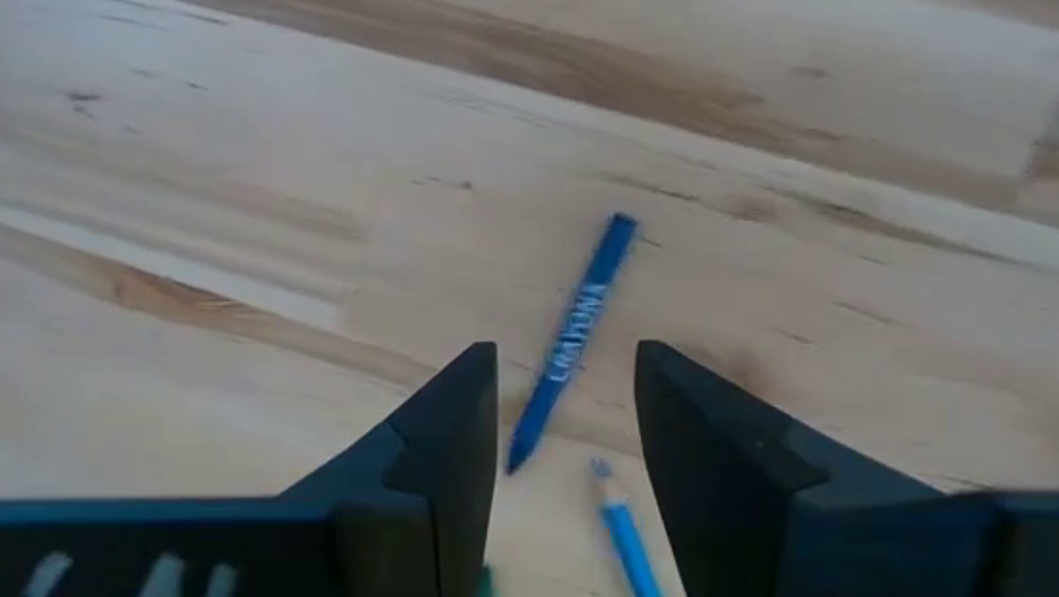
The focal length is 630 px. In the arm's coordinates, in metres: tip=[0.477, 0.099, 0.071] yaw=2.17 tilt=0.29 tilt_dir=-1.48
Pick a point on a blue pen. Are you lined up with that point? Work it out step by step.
Blue pen: pixel (564, 356)
Going straight down, the gripper lands at: (616, 274)
Gap right in the picture: about -0.014 m
Gap up in the picture: about -0.026 m
Picture right, in the arm's axes = (cos(yaw), sin(yaw)) = (cos(2.17), sin(2.17)) = (-0.564, 0.826)
Picture up, in the arm's axes = (-sin(yaw), cos(yaw)) = (-0.826, -0.564)
Move = gap right * picture right + gap up * picture up = -0.014 * (-0.564, 0.826) + (-0.026) * (-0.826, -0.564) = (0.029, 0.003) m
New position = tip + move = (0.477, 0.099) + (0.029, 0.003) = (0.506, 0.102) m
Distance to move = sqrt(0.029^2 + 0.003^2) = 0.029 m
Lined up (within 0.02 m)? 0.029 >= 0.02, so no
